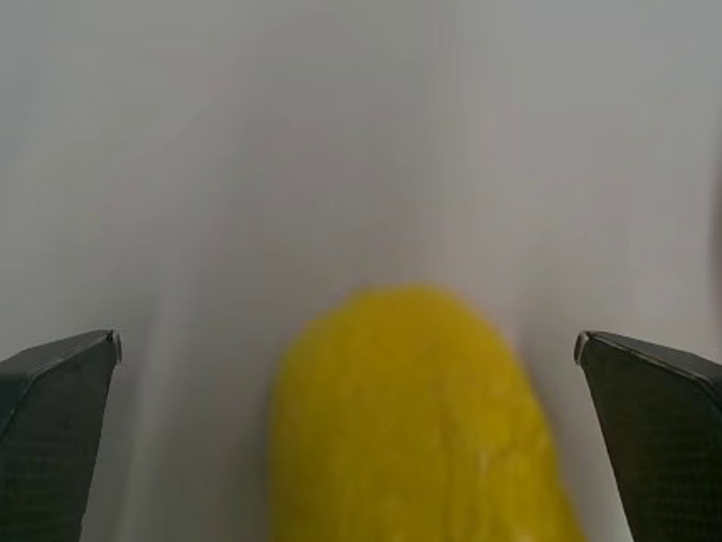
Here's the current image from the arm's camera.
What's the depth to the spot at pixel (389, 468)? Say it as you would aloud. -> eight centimetres
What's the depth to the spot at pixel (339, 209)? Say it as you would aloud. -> thirteen centimetres
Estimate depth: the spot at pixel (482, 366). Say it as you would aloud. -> nine centimetres
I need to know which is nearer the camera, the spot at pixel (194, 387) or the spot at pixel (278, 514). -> the spot at pixel (278, 514)
